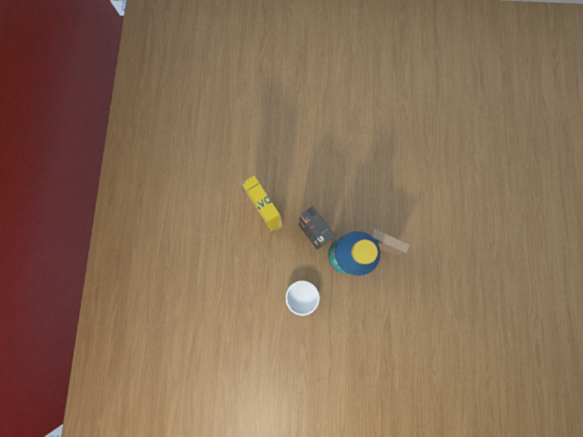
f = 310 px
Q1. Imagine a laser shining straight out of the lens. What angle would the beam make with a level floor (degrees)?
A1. approximately 81°

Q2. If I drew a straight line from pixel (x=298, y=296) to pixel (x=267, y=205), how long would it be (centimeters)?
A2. approximately 18.4cm

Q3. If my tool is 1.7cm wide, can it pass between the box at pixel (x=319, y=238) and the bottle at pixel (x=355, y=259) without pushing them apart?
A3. no

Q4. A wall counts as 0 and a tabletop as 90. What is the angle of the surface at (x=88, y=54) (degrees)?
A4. approximately 0°

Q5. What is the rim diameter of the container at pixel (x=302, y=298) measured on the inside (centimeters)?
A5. approximately 4.9cm

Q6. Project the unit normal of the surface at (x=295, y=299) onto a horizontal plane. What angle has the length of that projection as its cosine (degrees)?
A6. approximately 90°

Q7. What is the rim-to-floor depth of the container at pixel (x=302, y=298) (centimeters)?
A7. approximately 1.8cm

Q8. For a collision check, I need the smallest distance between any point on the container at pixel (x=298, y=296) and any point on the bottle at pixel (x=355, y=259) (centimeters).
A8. approximately 4.4cm

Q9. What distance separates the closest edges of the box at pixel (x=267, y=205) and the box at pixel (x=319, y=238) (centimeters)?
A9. approximately 2.7cm

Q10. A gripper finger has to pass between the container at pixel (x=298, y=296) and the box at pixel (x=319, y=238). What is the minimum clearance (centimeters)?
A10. approximately 5.5cm

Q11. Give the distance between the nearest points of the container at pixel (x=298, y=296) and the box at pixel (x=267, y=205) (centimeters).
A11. approximately 9.1cm

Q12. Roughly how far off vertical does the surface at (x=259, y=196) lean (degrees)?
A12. approximately 90°

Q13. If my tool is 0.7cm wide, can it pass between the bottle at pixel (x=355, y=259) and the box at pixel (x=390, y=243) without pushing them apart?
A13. no

